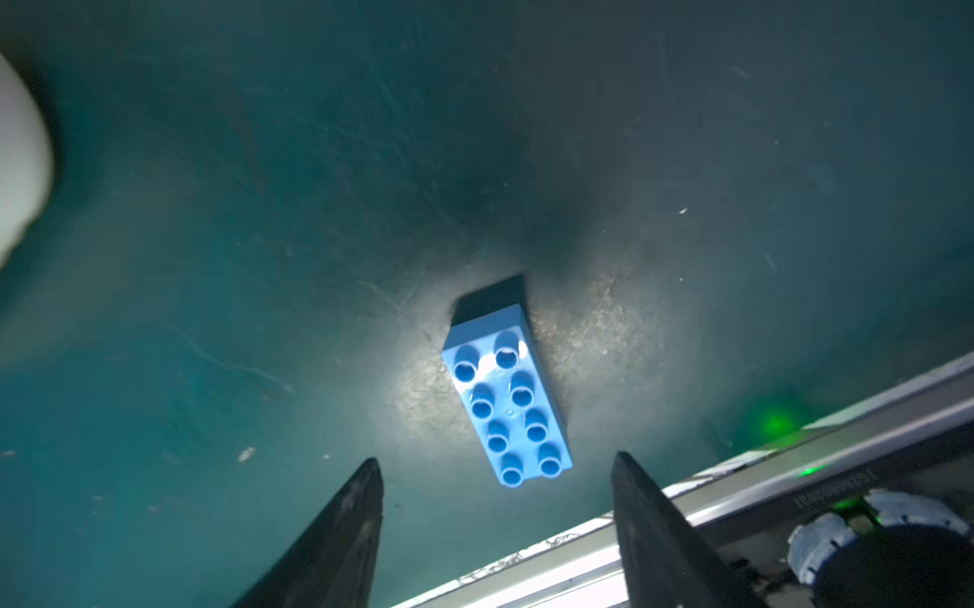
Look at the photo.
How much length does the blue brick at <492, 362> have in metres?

Along its longest axis, the blue brick at <492, 362> measures 0.07 m.

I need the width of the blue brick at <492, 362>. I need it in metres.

Width-wise, the blue brick at <492, 362> comes in at 0.03 m.

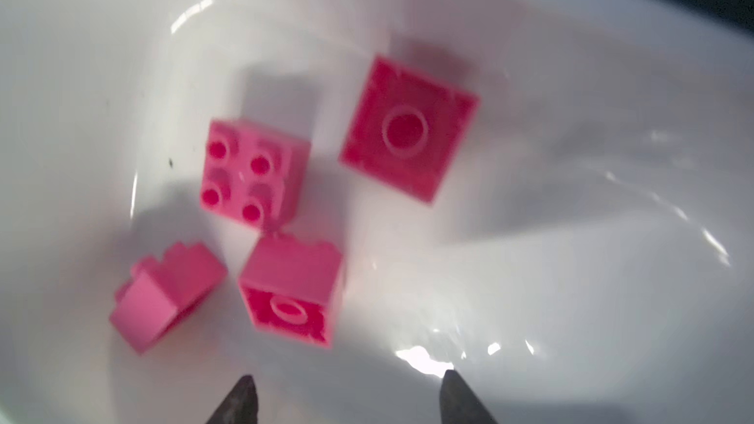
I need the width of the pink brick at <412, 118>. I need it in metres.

Width-wise, the pink brick at <412, 118> comes in at 0.03 m.

